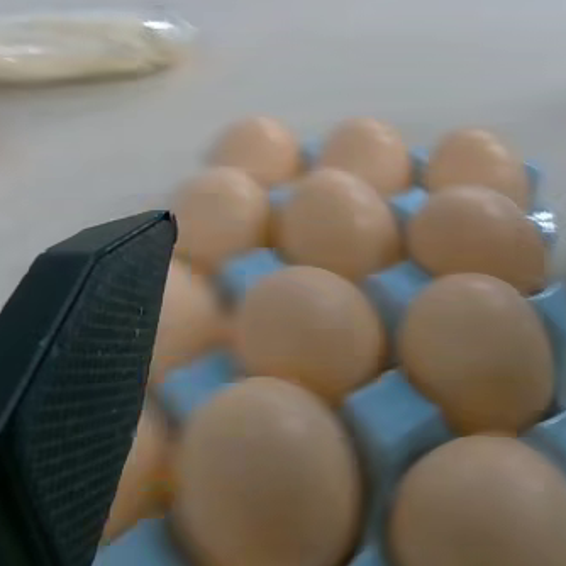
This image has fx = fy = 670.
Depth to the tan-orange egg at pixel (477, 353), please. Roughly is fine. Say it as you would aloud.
Seventeen centimetres.
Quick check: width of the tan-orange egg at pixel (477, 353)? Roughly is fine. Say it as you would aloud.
Four centimetres.
